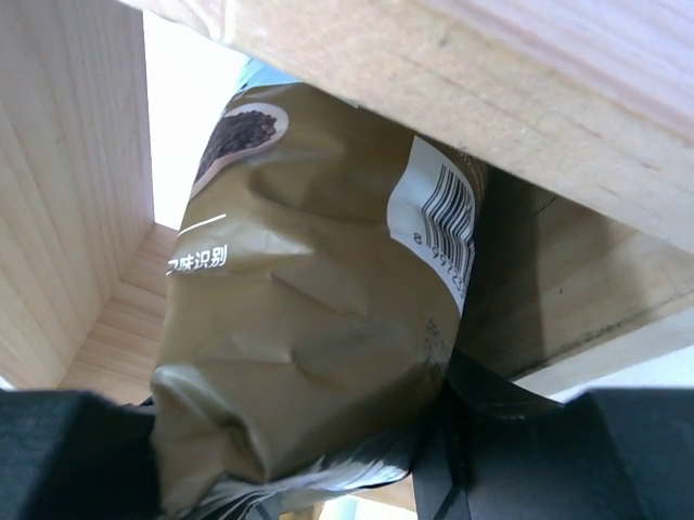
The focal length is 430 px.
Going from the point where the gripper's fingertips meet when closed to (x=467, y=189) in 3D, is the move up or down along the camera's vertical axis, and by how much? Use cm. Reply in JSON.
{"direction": "up", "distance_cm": 3.8}

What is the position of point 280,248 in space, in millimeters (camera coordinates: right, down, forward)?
(-12, -3, 75)

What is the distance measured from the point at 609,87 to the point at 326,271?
1.89 inches

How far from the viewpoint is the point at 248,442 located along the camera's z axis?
0.062 metres

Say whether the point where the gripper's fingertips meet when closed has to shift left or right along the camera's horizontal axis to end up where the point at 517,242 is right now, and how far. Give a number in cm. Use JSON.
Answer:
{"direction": "right", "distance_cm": 5.6}

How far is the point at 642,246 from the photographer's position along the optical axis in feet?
0.296

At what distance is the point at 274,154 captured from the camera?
0.275 ft

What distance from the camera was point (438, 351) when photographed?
8.4 centimetres

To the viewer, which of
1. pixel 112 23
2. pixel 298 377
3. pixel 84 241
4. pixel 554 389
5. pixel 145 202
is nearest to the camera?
pixel 298 377

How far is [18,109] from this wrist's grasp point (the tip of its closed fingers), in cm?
17.4

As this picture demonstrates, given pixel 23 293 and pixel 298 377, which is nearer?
pixel 298 377

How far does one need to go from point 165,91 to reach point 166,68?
0.023 metres

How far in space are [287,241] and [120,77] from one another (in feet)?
0.847

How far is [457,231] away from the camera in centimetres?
9.7

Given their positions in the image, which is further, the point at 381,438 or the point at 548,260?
the point at 548,260

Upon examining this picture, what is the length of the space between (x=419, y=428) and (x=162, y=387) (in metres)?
0.048

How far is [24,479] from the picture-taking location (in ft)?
0.099

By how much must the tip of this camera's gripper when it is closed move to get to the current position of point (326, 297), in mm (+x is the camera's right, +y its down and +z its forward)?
(-2, -14, -76)

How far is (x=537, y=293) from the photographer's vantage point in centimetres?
11.9

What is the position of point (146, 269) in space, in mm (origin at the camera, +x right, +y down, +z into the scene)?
(-201, 4, 416)

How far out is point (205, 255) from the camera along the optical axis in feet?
0.261

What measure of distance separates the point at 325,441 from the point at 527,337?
73 mm

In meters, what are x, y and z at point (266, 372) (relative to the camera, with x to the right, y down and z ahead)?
(-0.013, 0.017, 0.066)

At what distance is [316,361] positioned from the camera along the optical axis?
0.226 ft

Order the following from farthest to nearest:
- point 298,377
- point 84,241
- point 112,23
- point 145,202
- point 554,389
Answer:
point 145,202, point 84,241, point 112,23, point 554,389, point 298,377

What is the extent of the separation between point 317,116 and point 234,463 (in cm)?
6.6

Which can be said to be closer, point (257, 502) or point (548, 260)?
point (257, 502)
